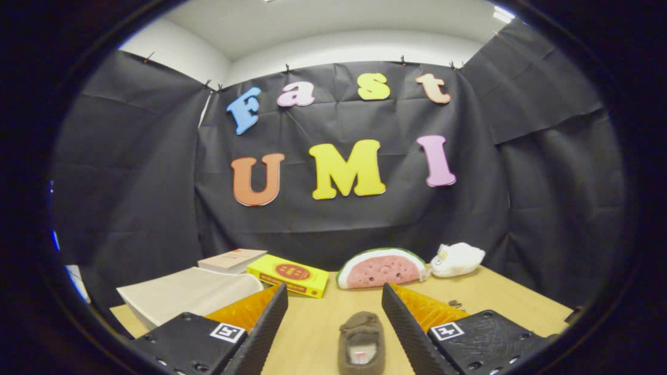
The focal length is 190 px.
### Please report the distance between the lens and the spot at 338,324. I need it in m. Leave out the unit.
0.341

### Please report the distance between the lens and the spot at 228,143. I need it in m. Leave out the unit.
1.082

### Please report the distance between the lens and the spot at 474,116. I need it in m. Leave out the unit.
0.855

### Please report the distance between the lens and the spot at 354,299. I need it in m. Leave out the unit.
0.472

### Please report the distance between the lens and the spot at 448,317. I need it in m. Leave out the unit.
0.069

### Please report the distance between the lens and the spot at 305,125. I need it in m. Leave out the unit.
1.022

